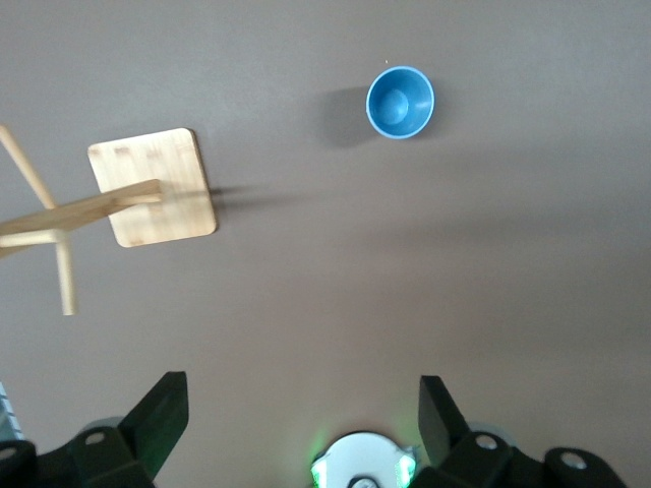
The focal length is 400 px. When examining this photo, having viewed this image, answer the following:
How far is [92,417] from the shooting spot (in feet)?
2.395

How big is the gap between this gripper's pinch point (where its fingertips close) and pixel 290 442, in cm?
64.7

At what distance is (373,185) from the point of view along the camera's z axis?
1.930 ft

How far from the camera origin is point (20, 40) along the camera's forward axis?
0.543 metres

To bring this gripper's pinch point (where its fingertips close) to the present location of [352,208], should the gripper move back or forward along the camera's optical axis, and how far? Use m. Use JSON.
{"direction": "forward", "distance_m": 0.435}

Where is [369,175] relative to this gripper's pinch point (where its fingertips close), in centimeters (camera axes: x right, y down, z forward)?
(7.1, -17.0, 42.0)

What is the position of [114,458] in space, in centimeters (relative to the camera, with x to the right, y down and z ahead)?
(-5.5, 5.4, 10.0)

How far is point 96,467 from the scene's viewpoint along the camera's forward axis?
96mm

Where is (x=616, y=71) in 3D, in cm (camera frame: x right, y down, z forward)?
(39.3, -24.1, 53.3)

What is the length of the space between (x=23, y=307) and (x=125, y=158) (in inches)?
13.16

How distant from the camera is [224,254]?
0.628m

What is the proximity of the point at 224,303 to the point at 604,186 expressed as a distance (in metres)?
0.614

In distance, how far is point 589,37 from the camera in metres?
0.522

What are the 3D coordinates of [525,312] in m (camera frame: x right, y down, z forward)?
(0.322, 0.105, 0.642)

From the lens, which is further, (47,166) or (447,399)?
(47,166)

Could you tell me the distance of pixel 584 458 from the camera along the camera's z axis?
3.85 inches

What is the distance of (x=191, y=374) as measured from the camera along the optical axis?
0.696 meters

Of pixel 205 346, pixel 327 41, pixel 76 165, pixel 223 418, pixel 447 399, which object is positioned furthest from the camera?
pixel 223 418

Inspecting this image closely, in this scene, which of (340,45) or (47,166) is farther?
(47,166)

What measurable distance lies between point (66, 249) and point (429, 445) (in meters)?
0.391

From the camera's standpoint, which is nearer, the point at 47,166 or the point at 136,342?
the point at 47,166

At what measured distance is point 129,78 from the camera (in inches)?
21.80

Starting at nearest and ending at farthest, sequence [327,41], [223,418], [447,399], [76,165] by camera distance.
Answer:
[447,399] → [327,41] → [76,165] → [223,418]

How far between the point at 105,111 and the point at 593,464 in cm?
66.1

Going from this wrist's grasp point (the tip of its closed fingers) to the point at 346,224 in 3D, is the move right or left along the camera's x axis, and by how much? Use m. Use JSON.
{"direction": "right", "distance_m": 0.037}

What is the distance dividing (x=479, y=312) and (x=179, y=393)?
1.919 ft

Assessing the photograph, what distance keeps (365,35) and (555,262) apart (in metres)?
0.445
